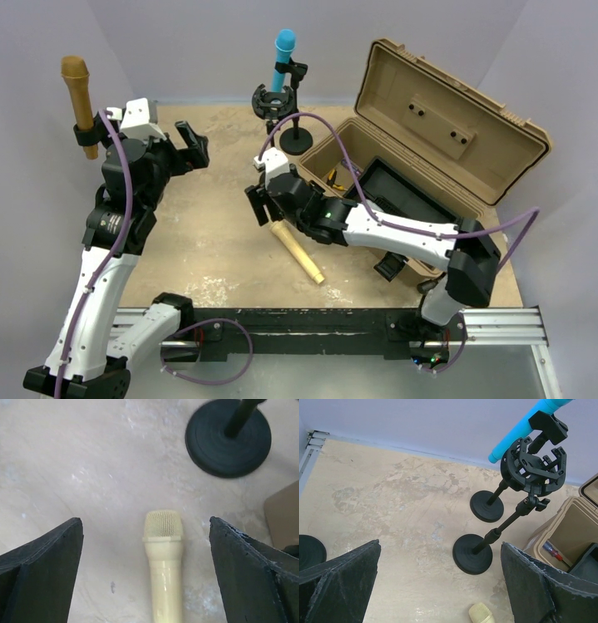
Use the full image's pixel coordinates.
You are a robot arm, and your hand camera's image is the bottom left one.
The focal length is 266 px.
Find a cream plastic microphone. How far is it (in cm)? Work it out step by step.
Position in the image: (165, 573)
Edges: (149, 572), (181, 572)
Apparent size = 181 - 149 = 32 px
Real size ≈ 3.5 cm
Distance from the camera = focal length · real size / apparent size = 266 · 3.5 / 32 = 29.1 cm
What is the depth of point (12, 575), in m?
0.075
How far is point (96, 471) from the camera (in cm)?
35.1
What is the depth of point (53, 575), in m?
0.101
